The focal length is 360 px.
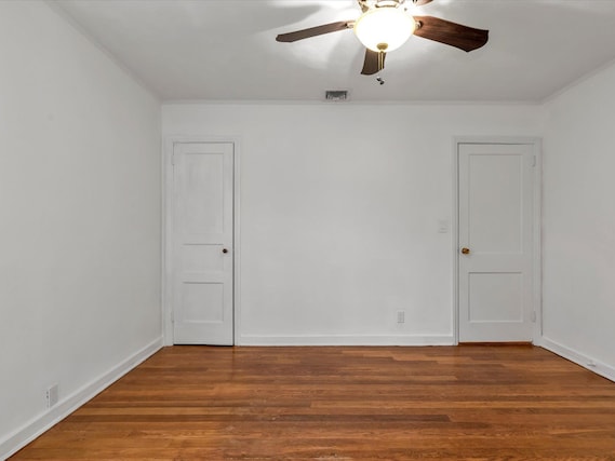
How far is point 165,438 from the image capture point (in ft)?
7.02

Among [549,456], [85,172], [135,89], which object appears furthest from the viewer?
[135,89]

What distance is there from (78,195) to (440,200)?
10.7ft

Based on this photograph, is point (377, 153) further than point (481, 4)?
Yes

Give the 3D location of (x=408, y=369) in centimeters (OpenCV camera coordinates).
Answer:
(88, 122, 314)

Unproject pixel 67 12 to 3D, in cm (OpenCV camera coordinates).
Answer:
(-154, -140, 237)

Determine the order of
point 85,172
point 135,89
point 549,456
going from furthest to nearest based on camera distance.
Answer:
1. point 135,89
2. point 85,172
3. point 549,456

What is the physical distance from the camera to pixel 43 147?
2234 millimetres

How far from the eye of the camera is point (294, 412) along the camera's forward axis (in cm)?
240

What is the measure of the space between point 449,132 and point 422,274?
1.56 m

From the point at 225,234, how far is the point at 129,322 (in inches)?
47.6

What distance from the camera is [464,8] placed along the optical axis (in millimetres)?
2173

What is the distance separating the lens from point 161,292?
386 centimetres

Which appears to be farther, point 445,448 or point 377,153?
point 377,153

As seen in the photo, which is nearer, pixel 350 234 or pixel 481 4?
pixel 481 4

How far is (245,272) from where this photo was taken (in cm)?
385

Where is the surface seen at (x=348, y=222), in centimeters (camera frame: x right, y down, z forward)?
(44, -8, 384)

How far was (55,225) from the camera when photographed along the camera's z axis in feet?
7.62

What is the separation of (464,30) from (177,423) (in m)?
2.82

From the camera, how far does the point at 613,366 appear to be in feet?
9.44

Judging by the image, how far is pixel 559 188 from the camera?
139 inches

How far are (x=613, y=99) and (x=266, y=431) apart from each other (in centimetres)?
368

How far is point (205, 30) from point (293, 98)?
4.53 feet
